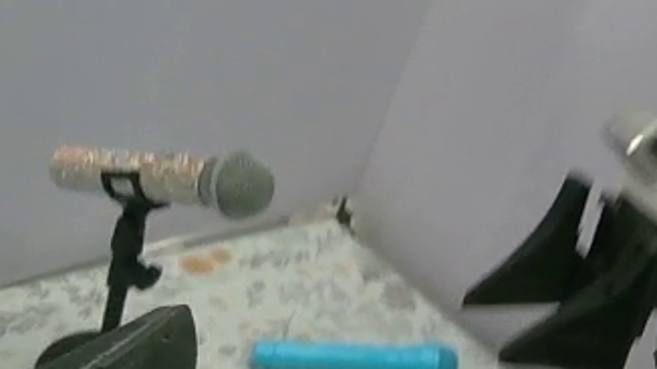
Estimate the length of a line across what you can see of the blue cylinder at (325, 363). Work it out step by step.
True span ≈ 23.1 cm
Endpoints: (250, 362), (456, 365)
Span in the image = √((456 - 250)² + (365 - 362)²) = 206 px
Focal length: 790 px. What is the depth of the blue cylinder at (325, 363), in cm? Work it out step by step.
Depth = focal length · true span / span in the image = 790 · 23.1 / 206 = 88.6 cm
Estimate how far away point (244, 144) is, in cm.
97.6
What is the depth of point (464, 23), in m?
1.03
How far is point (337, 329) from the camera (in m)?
0.94
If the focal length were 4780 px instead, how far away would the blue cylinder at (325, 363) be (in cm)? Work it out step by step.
Depth = focal length · true span / span in the image = 4780 · 23.1 / 206 = 536.0 cm
